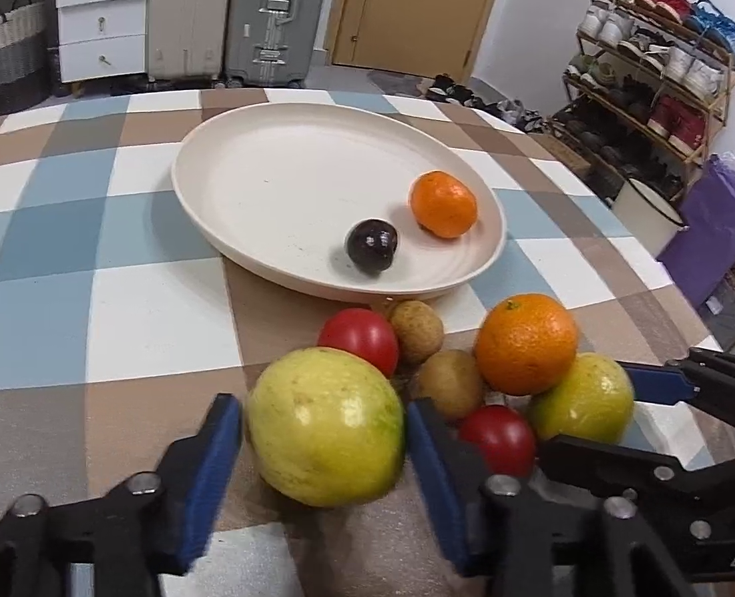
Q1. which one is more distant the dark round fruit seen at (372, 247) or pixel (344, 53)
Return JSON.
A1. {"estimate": "pixel (344, 53)"}

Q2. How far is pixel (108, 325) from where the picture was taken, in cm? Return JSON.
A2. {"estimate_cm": 18.2}

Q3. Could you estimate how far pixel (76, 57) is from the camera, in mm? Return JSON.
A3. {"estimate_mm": 1317}

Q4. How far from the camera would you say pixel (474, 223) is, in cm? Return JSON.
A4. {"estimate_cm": 30.3}

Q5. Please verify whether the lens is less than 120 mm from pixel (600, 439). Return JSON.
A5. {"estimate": false}

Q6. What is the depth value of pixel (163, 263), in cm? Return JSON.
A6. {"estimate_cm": 22.0}

